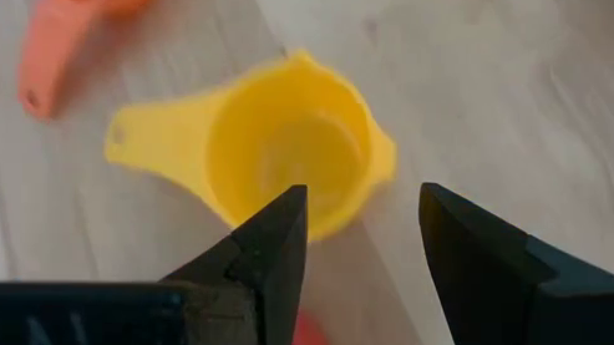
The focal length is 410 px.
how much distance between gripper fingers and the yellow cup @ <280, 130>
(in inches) 4.4 in
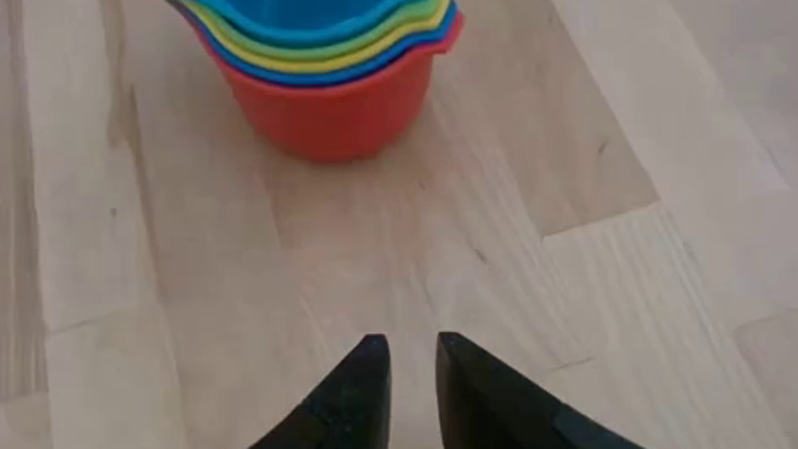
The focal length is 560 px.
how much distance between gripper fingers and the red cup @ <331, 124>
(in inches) 4.1 in
